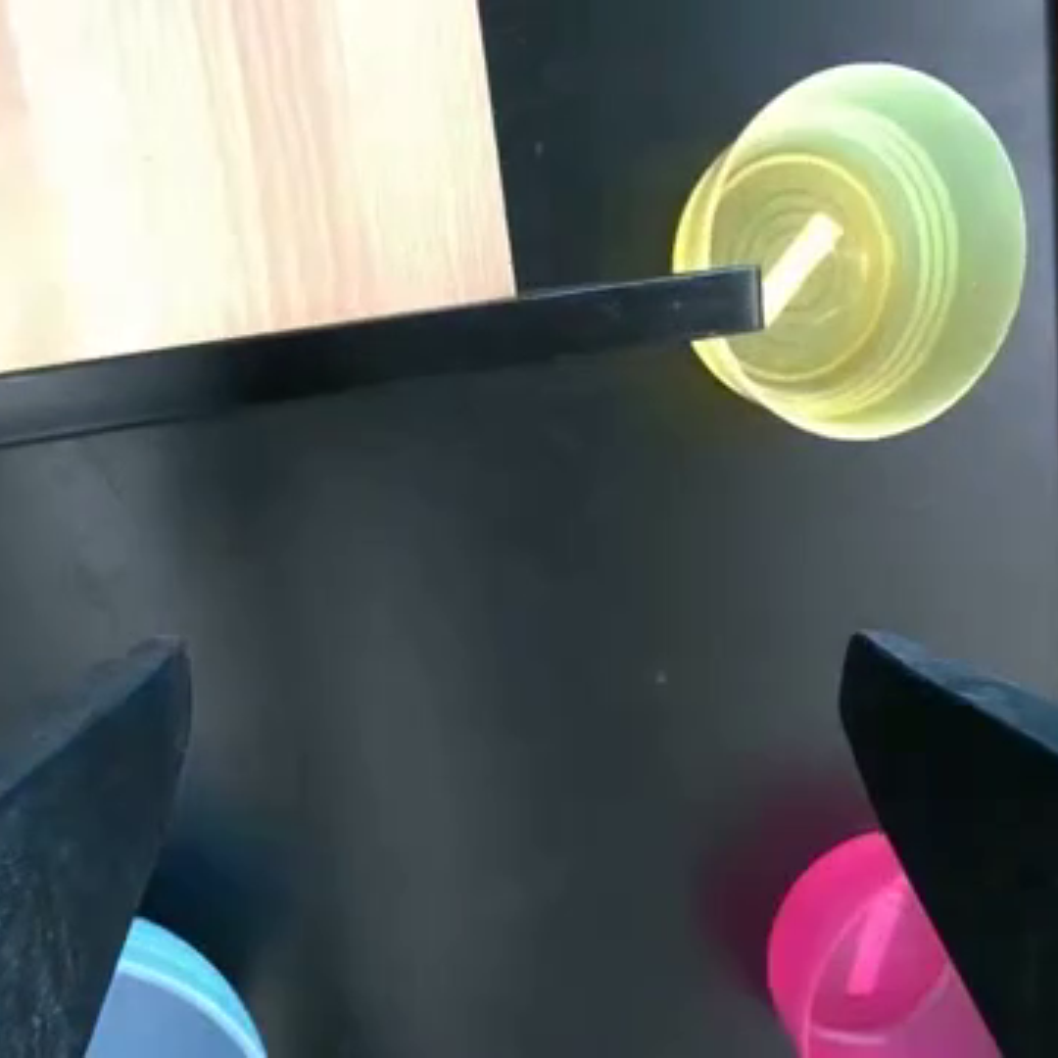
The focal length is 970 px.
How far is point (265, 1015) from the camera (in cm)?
34.1
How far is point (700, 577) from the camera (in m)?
0.36
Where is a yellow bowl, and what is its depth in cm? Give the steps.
Position in the image: (856, 195)
Opposite edges: (741, 139), (976, 374)
Span in pixels = √((976 − 741)² + (374 − 139)²) = 332 px
Real span ≈ 11.2 cm
Distance from the camera = focal length × real span ÷ span in pixels = 970 × 11.2 ÷ 332 = 32.7 cm
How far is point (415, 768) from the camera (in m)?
0.34
